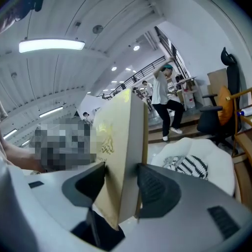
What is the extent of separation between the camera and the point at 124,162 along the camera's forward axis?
7.8 cm

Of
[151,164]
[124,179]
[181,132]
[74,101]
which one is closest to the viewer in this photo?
[124,179]

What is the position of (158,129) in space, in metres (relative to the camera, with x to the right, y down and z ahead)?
(0.834, 0.080, 1.810)

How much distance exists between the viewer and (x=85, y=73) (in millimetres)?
2139

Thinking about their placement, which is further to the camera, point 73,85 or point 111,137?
point 73,85

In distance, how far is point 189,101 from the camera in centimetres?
158.3

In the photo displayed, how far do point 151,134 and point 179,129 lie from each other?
2.377 feet

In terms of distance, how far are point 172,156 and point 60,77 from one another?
3.277m

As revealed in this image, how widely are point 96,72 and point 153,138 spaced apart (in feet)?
9.557

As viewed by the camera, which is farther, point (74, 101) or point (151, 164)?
point (74, 101)

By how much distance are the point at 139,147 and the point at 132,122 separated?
0.034 m

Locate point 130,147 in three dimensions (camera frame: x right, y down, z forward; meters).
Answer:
(0.005, 0.024, 0.084)

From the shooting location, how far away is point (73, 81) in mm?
2161

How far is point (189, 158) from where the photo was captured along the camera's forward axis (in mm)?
563

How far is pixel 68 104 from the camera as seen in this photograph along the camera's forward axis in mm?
3511

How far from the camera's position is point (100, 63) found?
6.512 ft

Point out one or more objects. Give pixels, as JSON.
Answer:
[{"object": "sofa", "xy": [211, 165]}]

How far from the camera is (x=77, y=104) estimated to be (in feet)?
13.173
